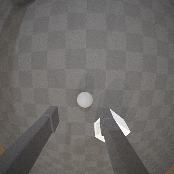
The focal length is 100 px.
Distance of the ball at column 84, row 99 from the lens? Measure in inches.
5.9 in.
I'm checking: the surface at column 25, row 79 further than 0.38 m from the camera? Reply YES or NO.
NO.
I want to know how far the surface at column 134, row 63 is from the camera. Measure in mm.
158 mm.
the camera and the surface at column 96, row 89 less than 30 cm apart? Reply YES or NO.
YES.
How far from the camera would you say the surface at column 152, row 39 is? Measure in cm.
14.4 cm.
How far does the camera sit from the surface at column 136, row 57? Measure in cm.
15.5 cm.
